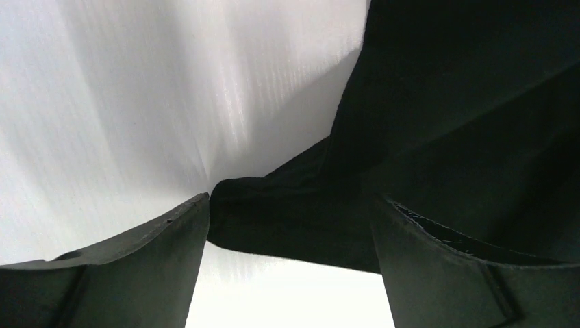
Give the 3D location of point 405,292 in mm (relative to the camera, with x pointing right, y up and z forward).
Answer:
(40, -45, 102)

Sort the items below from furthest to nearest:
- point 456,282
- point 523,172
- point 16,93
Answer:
point 523,172, point 16,93, point 456,282

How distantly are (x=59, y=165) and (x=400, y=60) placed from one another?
0.175 meters

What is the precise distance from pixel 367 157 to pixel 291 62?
0.206ft

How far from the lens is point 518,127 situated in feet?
0.514

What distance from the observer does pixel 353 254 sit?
0.176 m

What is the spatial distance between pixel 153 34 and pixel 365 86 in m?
0.102

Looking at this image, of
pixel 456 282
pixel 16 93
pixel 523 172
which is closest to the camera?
pixel 456 282

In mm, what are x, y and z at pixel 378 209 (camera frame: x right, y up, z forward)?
(40, -21, 133)

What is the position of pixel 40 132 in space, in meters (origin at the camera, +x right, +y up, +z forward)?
(-0.117, 0.015, 0.137)

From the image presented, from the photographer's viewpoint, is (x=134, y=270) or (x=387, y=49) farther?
(x=387, y=49)

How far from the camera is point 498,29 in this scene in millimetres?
142

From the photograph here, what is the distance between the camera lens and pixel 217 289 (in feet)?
0.572

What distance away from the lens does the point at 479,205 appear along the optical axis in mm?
173

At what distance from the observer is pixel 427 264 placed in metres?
0.085

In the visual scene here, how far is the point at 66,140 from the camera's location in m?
0.140

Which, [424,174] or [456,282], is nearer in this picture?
[456,282]

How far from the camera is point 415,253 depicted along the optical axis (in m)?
0.094

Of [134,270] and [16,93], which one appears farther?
[16,93]

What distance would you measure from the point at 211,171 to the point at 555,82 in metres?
0.183

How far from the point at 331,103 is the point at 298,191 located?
4.9 centimetres

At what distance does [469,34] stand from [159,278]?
6.69 inches

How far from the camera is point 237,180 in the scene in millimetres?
155
